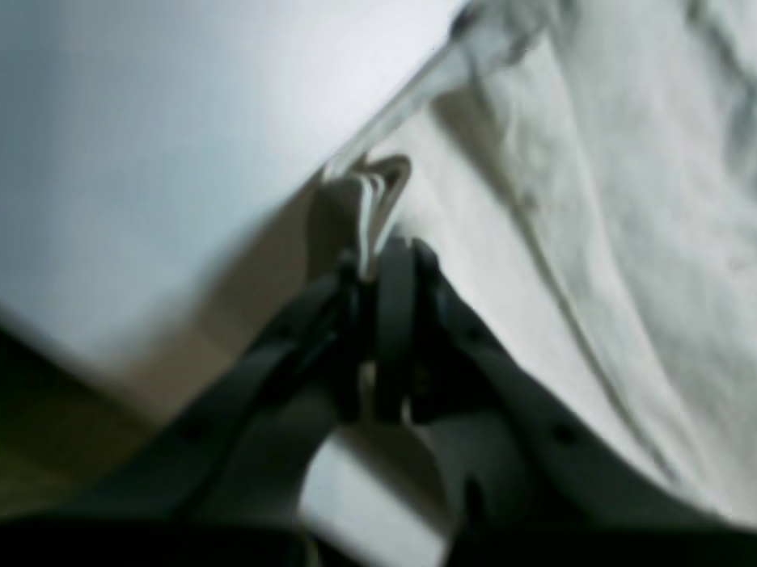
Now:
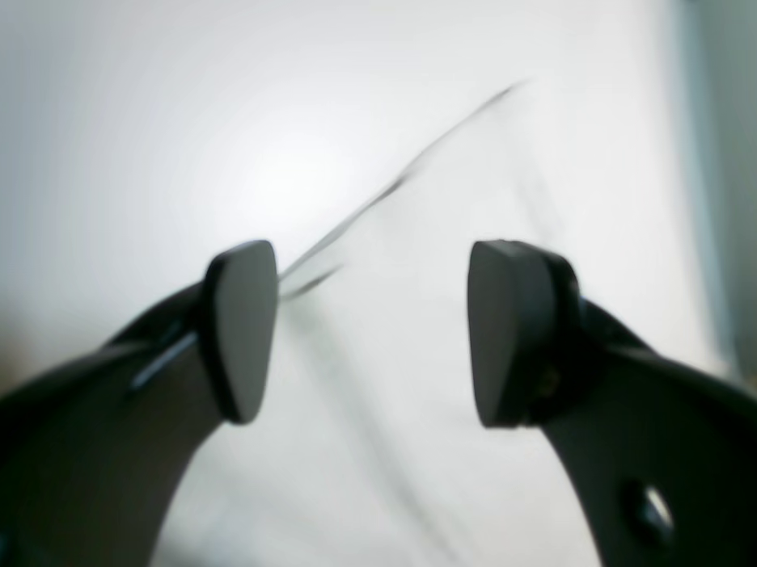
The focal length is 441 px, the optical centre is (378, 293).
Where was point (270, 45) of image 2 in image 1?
out of view
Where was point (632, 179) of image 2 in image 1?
out of view
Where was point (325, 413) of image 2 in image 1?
[577, 255]
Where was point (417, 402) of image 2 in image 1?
[685, 252]
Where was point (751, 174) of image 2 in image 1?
out of view
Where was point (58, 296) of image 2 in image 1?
[280, 74]
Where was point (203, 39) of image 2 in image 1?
out of view
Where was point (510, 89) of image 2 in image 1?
out of view
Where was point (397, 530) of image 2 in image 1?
[648, 406]
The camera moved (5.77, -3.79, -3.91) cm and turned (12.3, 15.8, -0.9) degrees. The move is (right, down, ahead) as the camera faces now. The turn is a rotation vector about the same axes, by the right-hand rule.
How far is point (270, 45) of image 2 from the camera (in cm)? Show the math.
In image 1: out of view, so can't triangulate
Estimated depth ≈ 21.3 cm
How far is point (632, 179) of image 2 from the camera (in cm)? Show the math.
In image 1: out of view, so can't triangulate
Estimated depth ≈ 45.2 cm
